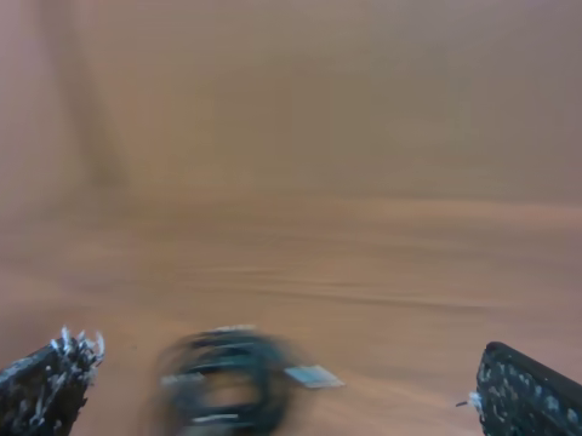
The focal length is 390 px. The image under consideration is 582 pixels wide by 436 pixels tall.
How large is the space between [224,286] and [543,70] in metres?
0.49

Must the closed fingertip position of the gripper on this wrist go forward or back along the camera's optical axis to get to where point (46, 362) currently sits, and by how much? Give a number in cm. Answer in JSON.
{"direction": "back", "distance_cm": 1.8}

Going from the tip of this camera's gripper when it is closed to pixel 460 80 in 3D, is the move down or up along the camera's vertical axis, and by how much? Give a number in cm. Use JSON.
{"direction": "up", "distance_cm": 22.6}

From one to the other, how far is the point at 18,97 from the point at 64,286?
0.60m

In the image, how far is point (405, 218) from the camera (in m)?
0.58

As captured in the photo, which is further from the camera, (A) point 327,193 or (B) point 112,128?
(B) point 112,128

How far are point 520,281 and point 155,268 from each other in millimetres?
461

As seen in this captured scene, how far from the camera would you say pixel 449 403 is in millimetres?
292

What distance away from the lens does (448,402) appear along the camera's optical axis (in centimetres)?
29.3

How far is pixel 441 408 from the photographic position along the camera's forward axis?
290mm

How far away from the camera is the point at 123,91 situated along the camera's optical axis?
904 millimetres

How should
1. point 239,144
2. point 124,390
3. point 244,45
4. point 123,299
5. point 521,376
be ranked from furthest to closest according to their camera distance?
point 239,144
point 244,45
point 123,299
point 124,390
point 521,376

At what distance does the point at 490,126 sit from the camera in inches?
21.66

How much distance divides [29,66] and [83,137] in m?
0.20

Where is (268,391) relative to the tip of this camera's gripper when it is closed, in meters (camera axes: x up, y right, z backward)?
(-0.111, -0.018, -0.235)

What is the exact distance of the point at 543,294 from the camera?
38.1cm

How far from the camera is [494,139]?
554 mm

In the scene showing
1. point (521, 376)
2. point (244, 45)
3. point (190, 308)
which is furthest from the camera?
point (244, 45)

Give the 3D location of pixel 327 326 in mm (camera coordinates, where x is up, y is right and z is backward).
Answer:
(-108, 37, -393)

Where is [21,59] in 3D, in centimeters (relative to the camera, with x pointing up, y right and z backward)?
(36.9, -62.9, -90.3)

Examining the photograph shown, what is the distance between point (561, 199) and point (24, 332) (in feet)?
2.35

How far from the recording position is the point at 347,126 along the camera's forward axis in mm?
659

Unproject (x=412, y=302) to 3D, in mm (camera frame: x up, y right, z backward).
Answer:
(-87, 125, -405)

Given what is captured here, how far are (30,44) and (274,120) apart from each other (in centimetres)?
65.7

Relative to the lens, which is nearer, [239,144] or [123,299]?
[123,299]

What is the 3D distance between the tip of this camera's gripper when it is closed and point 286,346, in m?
0.29

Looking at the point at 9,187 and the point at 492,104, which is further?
the point at 9,187
